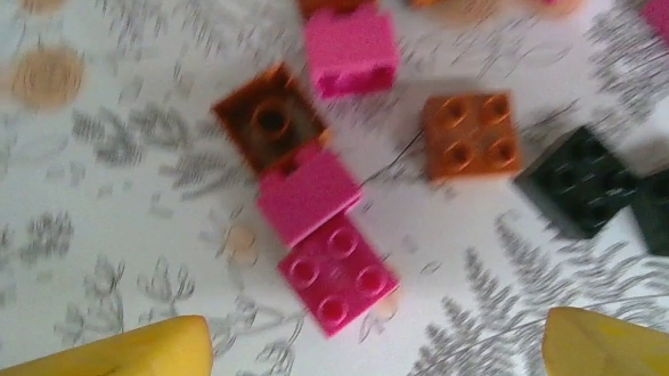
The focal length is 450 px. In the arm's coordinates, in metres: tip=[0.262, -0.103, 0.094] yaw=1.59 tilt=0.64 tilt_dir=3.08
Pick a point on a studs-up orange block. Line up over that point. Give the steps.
Studs-up orange block: pixel (472, 141)
Going straight down, the gripper lands at: (366, 305)
Gap right in the image ~ 0.039 m
Gap up in the image ~ 0.056 m
Image right, in the arm's axes = (cos(yaw), sin(yaw)) = (cos(1.59), sin(1.59)) = (-0.019, 1.000)
Image up, in the arm's axes = (-sin(yaw), cos(yaw)) = (-1.000, -0.019)
Move = gap right * image right + gap up * image up = 0.039 * (-0.019, 1.000) + 0.056 * (-1.000, -0.019) = (-0.057, 0.038) m
Target = tip + move = (0.262, -0.103) + (-0.057, 0.038) = (0.205, -0.065) m
Length of the move = sqrt((-0.057)**2 + 0.038**2) = 0.069 m
Lined up already (within 0.02 m)? 0.069 >= 0.02, so no
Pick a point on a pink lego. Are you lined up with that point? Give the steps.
Pink lego: pixel (353, 54)
Going straight down, the gripper lands at: (366, 305)
Gap right in the image ~ -0.003 m
Gap up in the image ~ 0.085 m
Image right, in the arm's axes = (cos(yaw), sin(yaw)) = (cos(1.59), sin(1.59)) = (-0.019, 1.000)
Image up, in the arm's axes = (-sin(yaw), cos(yaw)) = (-1.000, -0.019)
Move = gap right * image right + gap up * image up = -0.003 * (-0.019, 1.000) + 0.085 * (-1.000, -0.019) = (-0.085, -0.005) m
Target = tip + move = (0.262, -0.103) + (-0.085, -0.005) = (0.177, -0.108) m
Length of the move = sqrt((-0.085)**2 + (-0.005)**2) = 0.085 m
Lined up (within 0.02 m)? 0.085 >= 0.02, so no
